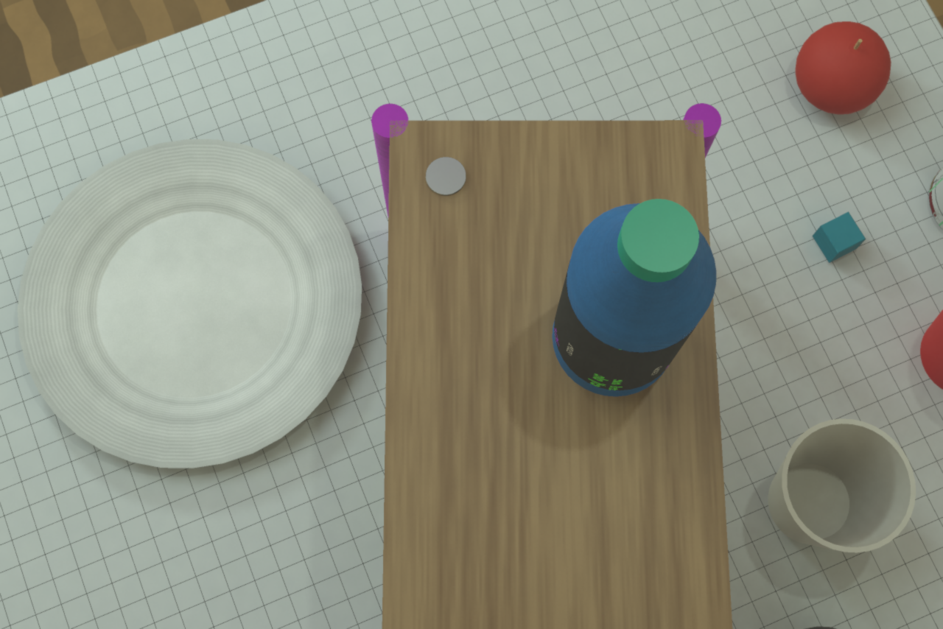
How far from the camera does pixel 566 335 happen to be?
572 mm

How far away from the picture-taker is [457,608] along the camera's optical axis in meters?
0.589

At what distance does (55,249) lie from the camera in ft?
2.710

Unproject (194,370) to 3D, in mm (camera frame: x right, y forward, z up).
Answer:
(-183, 814, -37)

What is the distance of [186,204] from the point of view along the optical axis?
844 millimetres

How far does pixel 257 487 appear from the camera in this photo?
798mm

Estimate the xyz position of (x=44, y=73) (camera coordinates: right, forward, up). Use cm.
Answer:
(-59.5, 171.8, 33.6)

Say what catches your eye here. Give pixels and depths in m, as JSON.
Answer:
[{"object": "cube", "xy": [838, 237], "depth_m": 0.822}, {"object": "cup", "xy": [843, 487], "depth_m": 0.796}]

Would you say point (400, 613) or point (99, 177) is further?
point (99, 177)

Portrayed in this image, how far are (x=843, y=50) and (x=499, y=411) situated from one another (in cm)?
38.4

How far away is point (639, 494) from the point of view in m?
0.604

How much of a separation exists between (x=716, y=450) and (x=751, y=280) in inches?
9.99

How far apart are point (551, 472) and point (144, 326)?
0.343 metres

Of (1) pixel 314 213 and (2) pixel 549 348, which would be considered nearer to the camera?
(2) pixel 549 348

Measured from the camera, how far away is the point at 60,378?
2.633ft

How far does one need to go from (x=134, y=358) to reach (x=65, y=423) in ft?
0.200

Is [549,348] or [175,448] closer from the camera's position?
[549,348]

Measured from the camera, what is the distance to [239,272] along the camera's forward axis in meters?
0.833
